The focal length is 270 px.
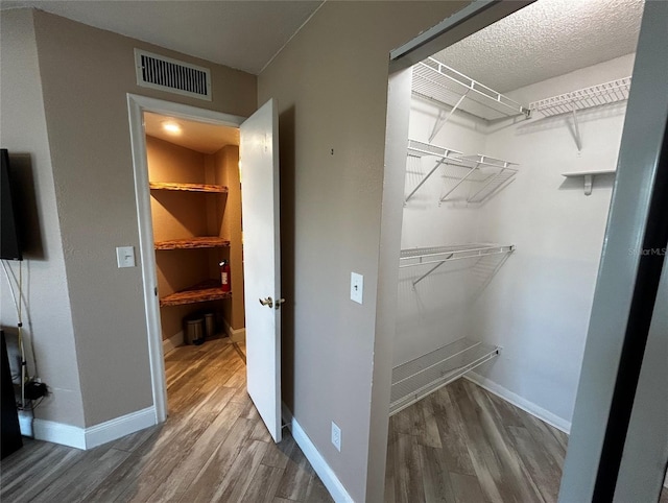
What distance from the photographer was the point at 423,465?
62.7 inches

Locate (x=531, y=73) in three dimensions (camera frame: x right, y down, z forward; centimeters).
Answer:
(128, -115, 173)

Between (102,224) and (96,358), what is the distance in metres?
0.81

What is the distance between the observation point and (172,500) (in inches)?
53.6

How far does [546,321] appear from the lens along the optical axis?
6.38ft

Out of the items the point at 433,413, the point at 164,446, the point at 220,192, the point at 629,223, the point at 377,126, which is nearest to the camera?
the point at 629,223

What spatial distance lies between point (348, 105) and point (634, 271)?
1068 mm

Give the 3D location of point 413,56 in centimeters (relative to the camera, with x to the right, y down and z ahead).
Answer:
(26, -64, 88)

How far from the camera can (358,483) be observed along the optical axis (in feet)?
3.98

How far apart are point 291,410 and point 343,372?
32.8 inches

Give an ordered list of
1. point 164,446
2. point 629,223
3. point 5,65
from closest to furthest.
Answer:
point 629,223
point 5,65
point 164,446

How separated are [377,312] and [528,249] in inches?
63.8

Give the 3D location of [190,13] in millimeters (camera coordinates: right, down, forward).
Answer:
(-689, -1144, 1284)

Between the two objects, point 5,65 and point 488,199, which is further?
point 488,199

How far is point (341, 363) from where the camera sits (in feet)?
4.20

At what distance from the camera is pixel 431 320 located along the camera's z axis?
7.09ft

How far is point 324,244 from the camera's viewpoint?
53.6 inches

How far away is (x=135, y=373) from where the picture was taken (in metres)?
1.75

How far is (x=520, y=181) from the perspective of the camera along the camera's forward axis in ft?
6.66

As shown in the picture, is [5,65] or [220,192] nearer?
[5,65]

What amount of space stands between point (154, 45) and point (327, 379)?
84.4 inches

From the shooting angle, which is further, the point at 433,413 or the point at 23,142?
the point at 433,413

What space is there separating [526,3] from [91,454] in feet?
9.28
